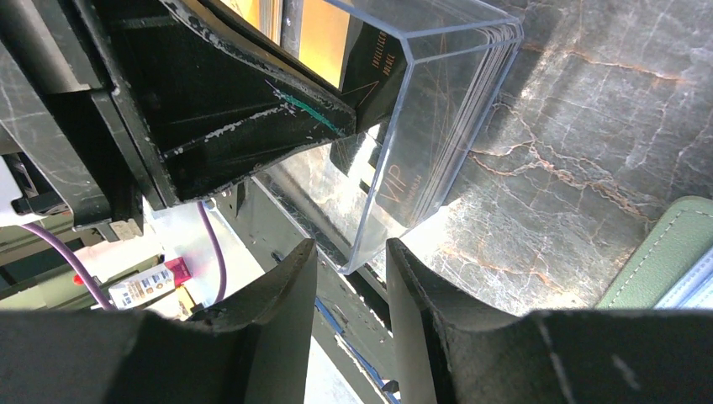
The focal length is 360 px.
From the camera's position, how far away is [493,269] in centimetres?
16.8

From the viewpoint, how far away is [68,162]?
9.4 cm

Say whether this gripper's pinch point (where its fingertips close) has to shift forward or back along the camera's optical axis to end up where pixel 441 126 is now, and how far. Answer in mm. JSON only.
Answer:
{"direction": "back", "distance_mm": 29}

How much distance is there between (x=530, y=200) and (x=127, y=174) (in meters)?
0.145

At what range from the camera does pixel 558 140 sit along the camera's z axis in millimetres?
126

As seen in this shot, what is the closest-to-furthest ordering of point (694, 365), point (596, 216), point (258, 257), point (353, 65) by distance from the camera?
point (694, 365) → point (596, 216) → point (353, 65) → point (258, 257)

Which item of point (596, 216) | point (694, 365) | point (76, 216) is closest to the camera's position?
point (694, 365)

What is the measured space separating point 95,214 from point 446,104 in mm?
111

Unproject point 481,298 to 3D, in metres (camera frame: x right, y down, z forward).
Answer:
(0.063, 0.047, 0.181)

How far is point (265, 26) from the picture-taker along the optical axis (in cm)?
22.3

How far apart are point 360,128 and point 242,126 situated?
0.052 metres

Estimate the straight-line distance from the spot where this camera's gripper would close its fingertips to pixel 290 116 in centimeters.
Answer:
5.7

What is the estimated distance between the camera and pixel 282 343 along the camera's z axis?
7.6 cm

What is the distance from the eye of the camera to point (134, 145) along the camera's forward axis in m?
0.109

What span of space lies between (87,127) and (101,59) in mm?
20

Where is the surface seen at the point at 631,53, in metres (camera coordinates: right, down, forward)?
(0.079, -0.043, 0.103)

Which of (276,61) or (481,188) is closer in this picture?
(276,61)

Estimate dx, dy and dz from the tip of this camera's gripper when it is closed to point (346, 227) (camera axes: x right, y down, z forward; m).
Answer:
(-0.004, -0.001, 0.094)

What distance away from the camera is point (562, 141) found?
0.412 ft

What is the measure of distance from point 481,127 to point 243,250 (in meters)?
0.327

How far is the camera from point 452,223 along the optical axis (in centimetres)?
17.6

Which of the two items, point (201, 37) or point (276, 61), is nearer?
point (201, 37)

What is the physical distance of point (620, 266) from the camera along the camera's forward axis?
127mm

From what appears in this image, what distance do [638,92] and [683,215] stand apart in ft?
0.123

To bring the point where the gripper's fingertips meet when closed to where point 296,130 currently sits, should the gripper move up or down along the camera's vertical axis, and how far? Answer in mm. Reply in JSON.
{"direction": "up", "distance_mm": 47}

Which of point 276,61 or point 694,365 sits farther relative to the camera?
point 276,61

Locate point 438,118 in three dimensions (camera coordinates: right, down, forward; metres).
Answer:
(0.027, -0.027, 0.116)
